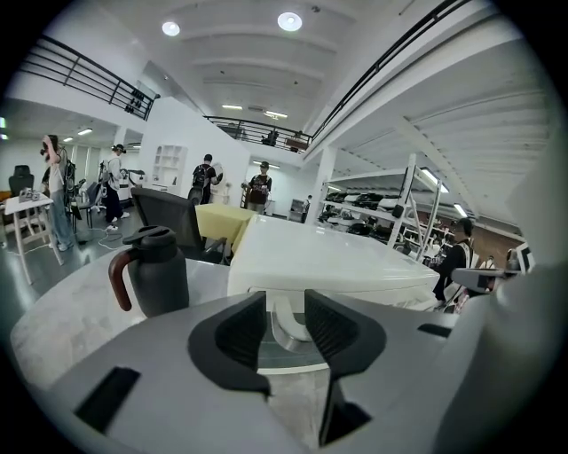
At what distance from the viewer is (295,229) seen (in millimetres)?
285

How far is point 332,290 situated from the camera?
0.126m

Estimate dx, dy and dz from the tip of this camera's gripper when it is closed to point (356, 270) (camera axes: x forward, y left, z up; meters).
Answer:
(0.037, -0.079, 0.000)

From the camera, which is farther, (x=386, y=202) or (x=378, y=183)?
(x=378, y=183)

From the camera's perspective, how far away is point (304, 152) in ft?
14.333

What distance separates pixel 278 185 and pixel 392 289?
5.608m

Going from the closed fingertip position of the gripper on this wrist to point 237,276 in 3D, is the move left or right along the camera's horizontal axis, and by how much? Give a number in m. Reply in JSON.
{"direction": "left", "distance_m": 0.047}

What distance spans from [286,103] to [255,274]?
709.1cm

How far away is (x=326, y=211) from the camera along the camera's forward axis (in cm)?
283.3

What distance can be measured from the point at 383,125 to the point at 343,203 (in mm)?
1444

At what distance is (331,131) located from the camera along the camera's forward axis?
92.99 inches

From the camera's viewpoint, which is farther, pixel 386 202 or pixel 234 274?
pixel 386 202

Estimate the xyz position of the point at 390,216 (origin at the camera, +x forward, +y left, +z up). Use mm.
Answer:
(954, -898, 88)

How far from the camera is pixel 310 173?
17.931 feet

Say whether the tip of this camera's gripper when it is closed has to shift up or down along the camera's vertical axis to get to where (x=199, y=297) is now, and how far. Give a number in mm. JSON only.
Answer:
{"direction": "down", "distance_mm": 159}

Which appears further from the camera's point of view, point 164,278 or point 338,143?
point 338,143

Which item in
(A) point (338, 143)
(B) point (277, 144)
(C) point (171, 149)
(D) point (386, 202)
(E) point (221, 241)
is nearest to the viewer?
(E) point (221, 241)

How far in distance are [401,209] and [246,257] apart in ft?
4.004

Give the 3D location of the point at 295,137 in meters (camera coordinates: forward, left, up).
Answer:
(4.644, -0.455, 3.487)

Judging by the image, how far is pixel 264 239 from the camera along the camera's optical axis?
0.600 feet

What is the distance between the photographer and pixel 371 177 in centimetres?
135.2

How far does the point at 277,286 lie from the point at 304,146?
567.5 cm

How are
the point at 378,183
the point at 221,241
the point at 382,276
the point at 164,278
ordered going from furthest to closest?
1. the point at 378,183
2. the point at 221,241
3. the point at 164,278
4. the point at 382,276

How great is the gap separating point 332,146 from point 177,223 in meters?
3.019

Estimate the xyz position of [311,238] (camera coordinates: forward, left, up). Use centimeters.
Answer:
(23.7, -4.8, -2.1)

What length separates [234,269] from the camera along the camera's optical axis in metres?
0.107

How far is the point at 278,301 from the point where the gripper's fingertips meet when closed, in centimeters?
2.0
